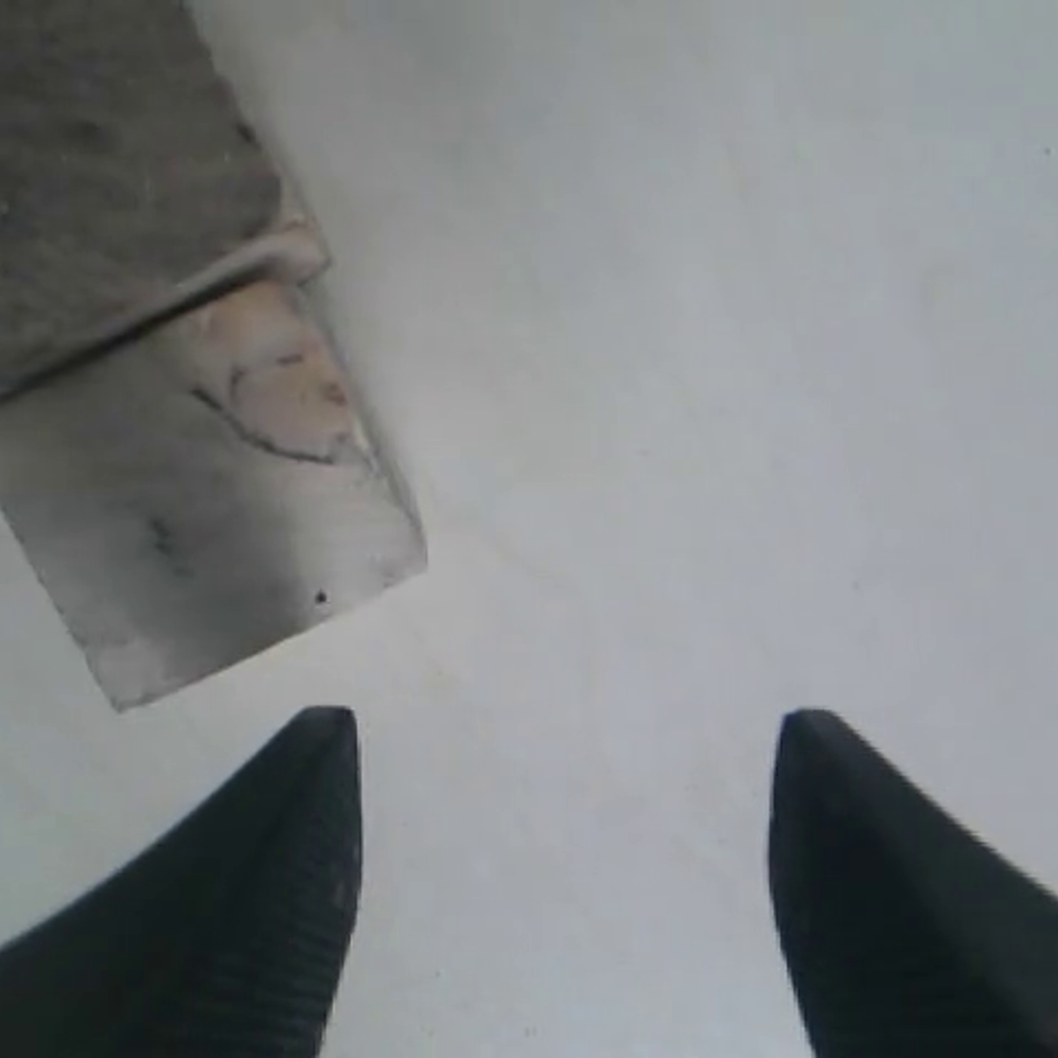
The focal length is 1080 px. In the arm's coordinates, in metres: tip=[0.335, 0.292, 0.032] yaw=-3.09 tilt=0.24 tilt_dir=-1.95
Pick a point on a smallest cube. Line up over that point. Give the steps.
Smallest cube: pixel (212, 497)
Where the gripper would land: (522, 653)
Offset right in the image ≈ -0.039 m
Offset up in the image ≈ 0.029 m
Image right, in the arm's axes = (cos(yaw), sin(yaw)) = (cos(-3.09), sin(-3.09)) = (-0.999, -0.052)
Image up, in the arm's axes = (-sin(yaw), cos(yaw)) = (0.052, -0.999)
Move = offset right × image right + offset up × image up = -0.039 × (-0.999, -0.052) + 0.029 × (0.052, -0.999) = (0.040, -0.027) m
New position = tip + move = (0.335, 0.292) + (0.040, -0.027) = (0.375, 0.265) m
Length of the move = √(0.040² + (-0.027)²) = 0.048 m
Already lined up (within 0.02 m)? 0.048 ≥ 0.02, so no
